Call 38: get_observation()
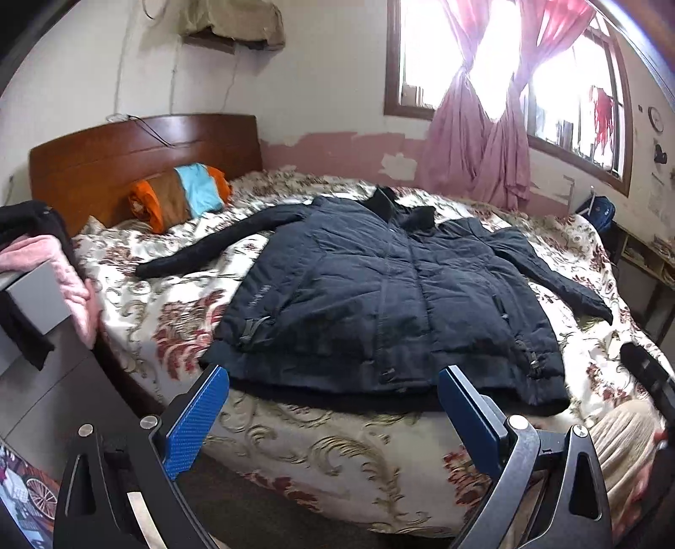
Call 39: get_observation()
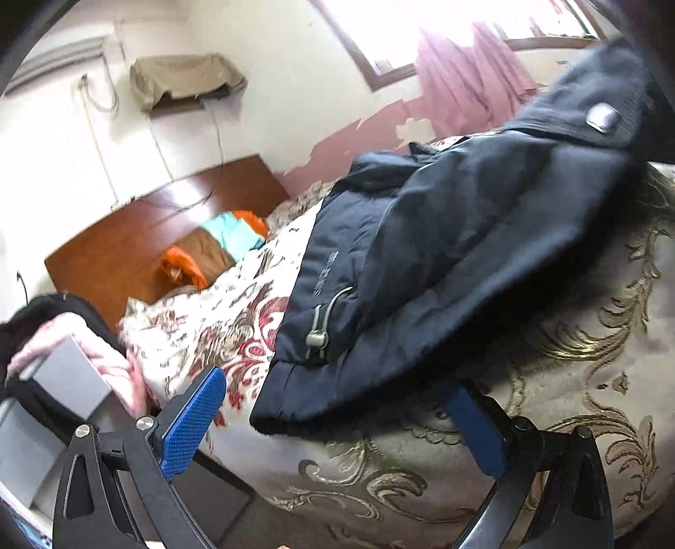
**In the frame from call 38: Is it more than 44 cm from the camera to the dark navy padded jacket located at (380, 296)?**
no

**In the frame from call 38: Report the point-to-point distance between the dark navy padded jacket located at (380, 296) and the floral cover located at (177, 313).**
roughly 30.2 cm

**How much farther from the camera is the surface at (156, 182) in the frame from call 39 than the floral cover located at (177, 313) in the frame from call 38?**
70.4 cm

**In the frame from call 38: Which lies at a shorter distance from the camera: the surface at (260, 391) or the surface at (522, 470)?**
the surface at (522, 470)

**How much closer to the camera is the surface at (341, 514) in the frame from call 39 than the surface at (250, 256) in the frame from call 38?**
29.1 cm

